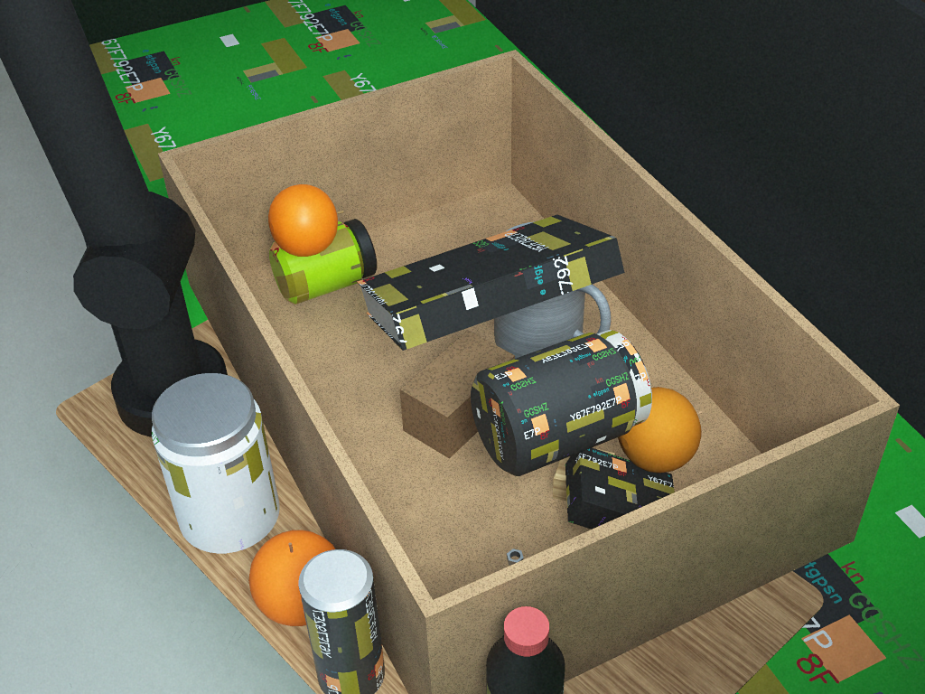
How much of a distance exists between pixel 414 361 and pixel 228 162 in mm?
274

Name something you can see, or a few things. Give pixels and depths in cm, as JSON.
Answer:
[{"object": "box", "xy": [448, 394], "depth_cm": 107.5}, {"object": "jar", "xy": [560, 400], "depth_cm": 91.0}]

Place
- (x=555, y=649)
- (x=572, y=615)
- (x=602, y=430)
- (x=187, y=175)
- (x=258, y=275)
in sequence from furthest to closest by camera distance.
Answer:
(x=258, y=275) → (x=187, y=175) → (x=602, y=430) → (x=572, y=615) → (x=555, y=649)

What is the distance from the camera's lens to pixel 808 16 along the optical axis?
1.200 m

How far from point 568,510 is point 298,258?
40.5cm

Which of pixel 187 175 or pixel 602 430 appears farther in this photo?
pixel 187 175

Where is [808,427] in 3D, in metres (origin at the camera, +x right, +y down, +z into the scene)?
(0.292, 0.068, 1.009)

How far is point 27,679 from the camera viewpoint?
170.8cm

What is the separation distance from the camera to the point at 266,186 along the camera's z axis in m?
1.240

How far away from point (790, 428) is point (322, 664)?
44.7 cm

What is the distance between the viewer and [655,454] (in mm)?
985

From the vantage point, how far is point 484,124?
1.325 metres

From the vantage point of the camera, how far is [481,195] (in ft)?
4.537

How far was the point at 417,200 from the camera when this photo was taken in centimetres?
134.8

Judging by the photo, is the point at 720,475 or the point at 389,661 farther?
the point at 389,661

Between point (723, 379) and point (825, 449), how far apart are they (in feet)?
0.733

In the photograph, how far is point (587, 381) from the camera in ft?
3.020

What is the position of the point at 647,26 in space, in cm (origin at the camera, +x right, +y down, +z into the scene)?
(22.9, -39.8, 148.2)
